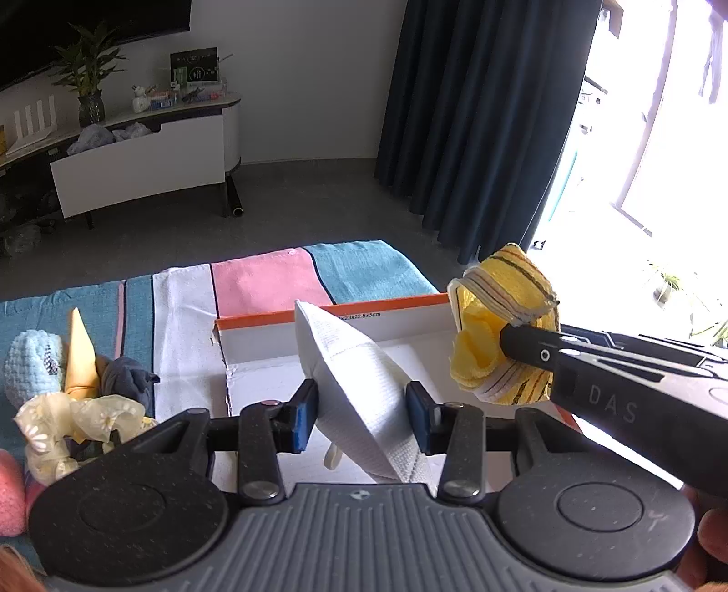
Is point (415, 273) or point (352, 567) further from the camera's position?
point (415, 273)

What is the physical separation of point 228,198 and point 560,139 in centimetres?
119.3

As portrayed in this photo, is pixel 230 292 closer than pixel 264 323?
No

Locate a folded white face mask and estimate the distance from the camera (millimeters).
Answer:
(360, 378), 119 millimeters

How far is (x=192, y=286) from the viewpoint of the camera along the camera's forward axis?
0.32 m

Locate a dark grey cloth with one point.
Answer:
(130, 375)

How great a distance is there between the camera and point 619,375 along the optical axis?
7.6cm

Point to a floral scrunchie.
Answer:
(73, 423)

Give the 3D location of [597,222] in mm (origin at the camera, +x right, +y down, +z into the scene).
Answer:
(1540, -589, 1790)

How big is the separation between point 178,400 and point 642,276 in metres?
2.03

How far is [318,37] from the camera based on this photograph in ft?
3.49

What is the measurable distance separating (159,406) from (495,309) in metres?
0.24

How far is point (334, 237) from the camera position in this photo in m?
1.14

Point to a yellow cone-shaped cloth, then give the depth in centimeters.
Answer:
(80,355), 20.5 centimeters

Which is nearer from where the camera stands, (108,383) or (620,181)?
(108,383)

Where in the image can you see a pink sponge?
[9, 497]

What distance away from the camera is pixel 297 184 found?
1403 mm

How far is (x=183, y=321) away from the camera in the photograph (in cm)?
28.9

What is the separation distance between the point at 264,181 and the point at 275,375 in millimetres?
1346

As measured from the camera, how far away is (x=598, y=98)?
1185 millimetres

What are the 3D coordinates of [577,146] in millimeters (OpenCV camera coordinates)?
(748, -574, 906)

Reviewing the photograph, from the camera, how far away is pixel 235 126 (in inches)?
40.16
